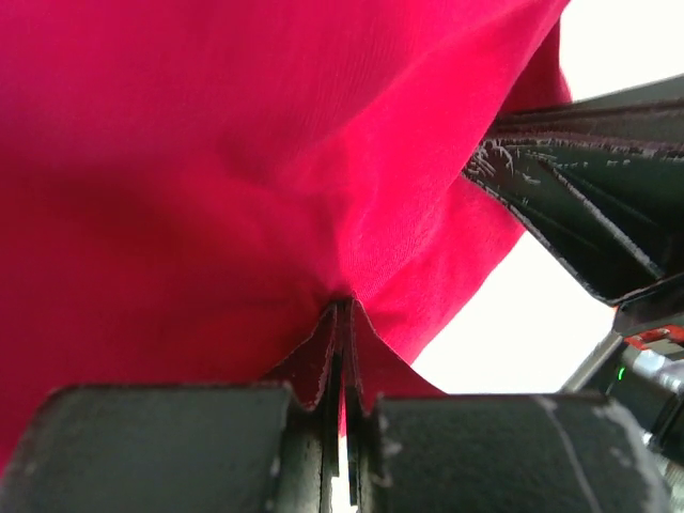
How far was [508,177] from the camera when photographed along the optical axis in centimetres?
14.4

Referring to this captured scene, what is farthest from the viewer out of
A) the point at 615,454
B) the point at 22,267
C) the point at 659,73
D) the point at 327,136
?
the point at 659,73

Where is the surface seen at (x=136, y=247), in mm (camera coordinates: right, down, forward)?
(-54, -3, 106)

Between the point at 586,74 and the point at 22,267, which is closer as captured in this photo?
the point at 22,267

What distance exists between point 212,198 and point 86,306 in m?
0.04

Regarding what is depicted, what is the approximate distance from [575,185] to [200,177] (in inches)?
4.45

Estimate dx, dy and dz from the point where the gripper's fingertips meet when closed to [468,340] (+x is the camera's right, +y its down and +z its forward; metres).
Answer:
(0.072, 0.029, 0.093)

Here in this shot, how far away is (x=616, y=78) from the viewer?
23.3 cm

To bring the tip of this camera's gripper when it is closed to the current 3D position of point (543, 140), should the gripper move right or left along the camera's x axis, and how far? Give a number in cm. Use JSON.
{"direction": "right", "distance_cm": 6.1}

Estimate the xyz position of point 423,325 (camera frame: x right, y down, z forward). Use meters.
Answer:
(0.031, 0.028, 0.172)

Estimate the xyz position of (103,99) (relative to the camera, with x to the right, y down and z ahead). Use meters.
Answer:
(-0.054, -0.035, 0.091)

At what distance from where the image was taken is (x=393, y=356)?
93mm

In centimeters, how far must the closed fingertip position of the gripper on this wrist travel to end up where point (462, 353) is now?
12.2

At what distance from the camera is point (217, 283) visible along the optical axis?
119mm

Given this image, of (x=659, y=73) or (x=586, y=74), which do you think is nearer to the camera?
(x=586, y=74)

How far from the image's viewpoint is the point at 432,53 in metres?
0.13

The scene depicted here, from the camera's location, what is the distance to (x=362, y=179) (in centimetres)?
13.2

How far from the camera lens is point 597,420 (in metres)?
0.03

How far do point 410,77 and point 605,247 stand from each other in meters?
0.09

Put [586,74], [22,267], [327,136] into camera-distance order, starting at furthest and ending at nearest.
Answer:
[586,74] → [327,136] → [22,267]

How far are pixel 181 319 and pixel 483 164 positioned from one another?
11.0 cm

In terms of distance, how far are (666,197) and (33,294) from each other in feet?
0.56

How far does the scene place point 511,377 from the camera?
0.31m

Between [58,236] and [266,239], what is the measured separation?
50 mm

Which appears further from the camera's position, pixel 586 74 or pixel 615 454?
pixel 586 74

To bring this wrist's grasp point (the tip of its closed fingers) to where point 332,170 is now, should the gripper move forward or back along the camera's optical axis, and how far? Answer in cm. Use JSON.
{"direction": "back", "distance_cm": 2.5}

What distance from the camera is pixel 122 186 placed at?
0.329ft
